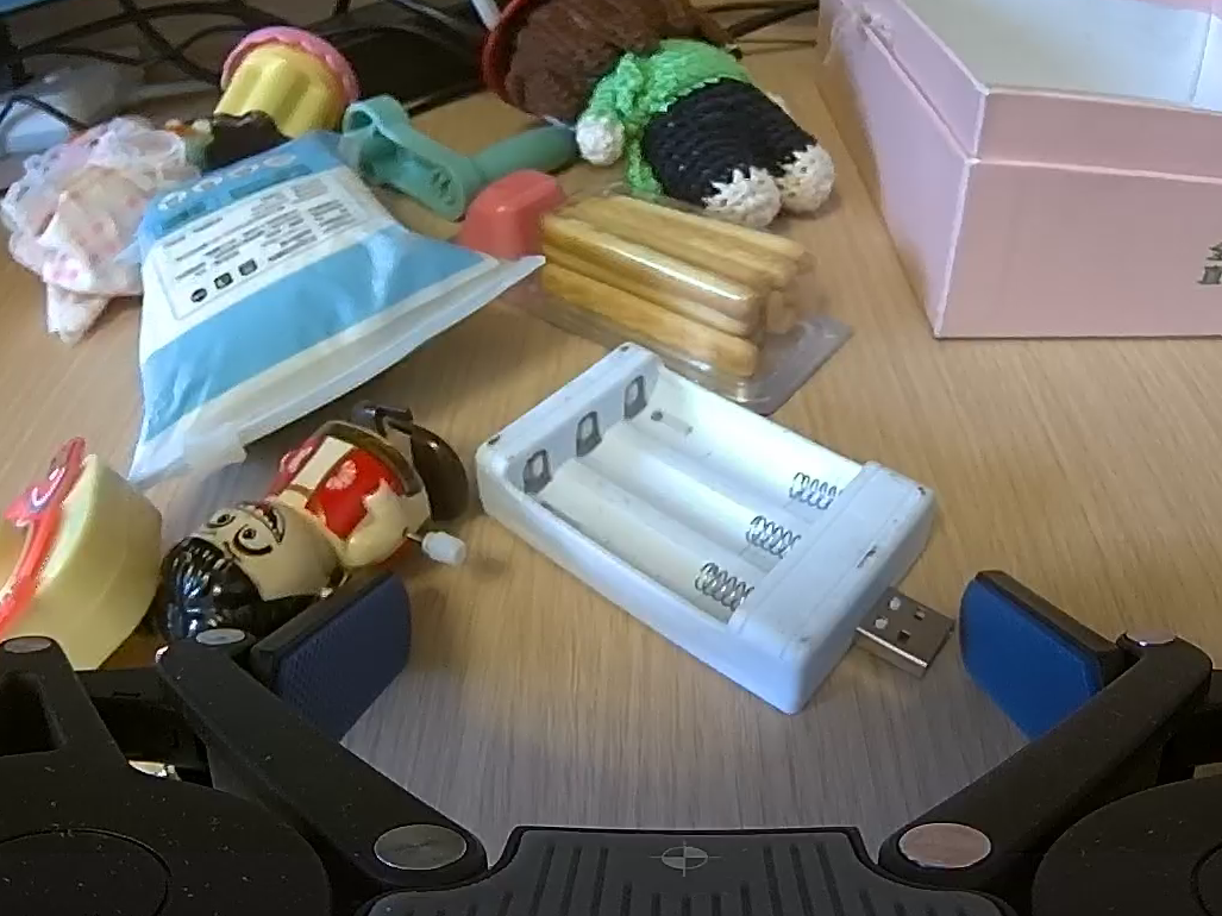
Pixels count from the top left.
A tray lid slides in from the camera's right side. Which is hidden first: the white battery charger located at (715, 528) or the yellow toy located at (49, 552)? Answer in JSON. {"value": "the white battery charger"}
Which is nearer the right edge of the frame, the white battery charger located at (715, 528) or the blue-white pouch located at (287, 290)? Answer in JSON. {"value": "the white battery charger"}
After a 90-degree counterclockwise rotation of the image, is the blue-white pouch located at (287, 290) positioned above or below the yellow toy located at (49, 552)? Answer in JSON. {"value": "above"}
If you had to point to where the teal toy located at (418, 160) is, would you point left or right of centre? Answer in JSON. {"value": "left"}
